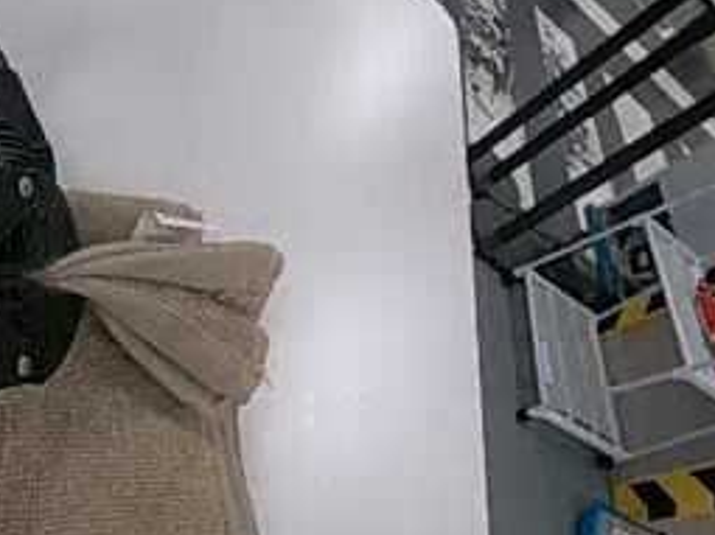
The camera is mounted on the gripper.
camera range to the spot at pixel (545,415) = 1842 millimeters.
distance from the spot at pixel (349,205) to the spot at pixel (545,415) = 1602 millimeters.
the spot at pixel (37,491)/the spot at pixel (102,205) farther from lens = The spot at pixel (102,205).
the spot at pixel (133,452) range from camera = 226 millimeters.
